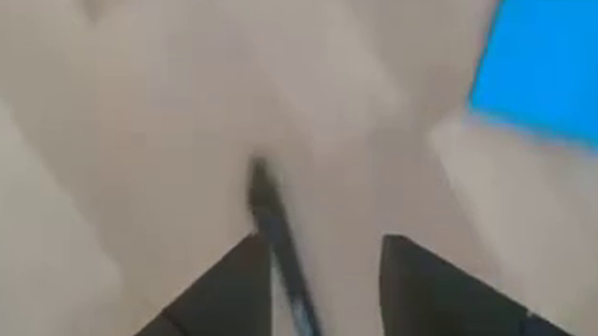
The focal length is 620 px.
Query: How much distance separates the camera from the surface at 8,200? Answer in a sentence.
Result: In camera coordinates, the surface at 8,200 has a depth of 0.249 m.
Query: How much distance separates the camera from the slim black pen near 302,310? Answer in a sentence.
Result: In camera coordinates, the slim black pen near 302,310 has a depth of 0.268 m.
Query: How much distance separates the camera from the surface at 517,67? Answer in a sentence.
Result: In camera coordinates, the surface at 517,67 has a depth of 0.271 m.
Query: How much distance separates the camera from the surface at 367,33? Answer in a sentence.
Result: In camera coordinates, the surface at 367,33 has a depth of 0.265 m.
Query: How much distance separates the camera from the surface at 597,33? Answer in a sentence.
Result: In camera coordinates, the surface at 597,33 has a depth of 0.274 m.
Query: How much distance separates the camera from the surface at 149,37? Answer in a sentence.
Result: In camera coordinates, the surface at 149,37 has a depth of 0.250 m.
